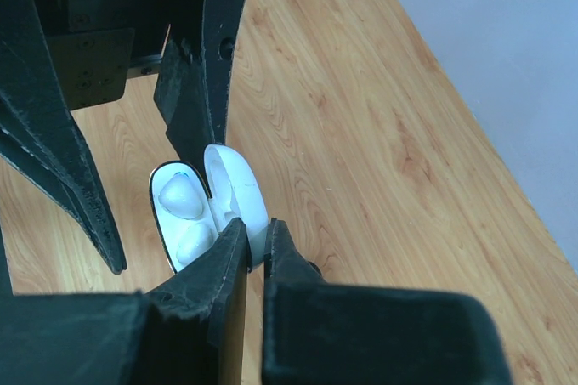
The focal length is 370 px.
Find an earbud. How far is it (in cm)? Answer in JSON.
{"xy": [179, 199], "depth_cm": 14.5}
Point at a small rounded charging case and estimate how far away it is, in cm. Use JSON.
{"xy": [195, 214], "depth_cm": 14.5}
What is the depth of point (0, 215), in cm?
44.0
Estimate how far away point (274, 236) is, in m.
0.117
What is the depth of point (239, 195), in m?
0.136
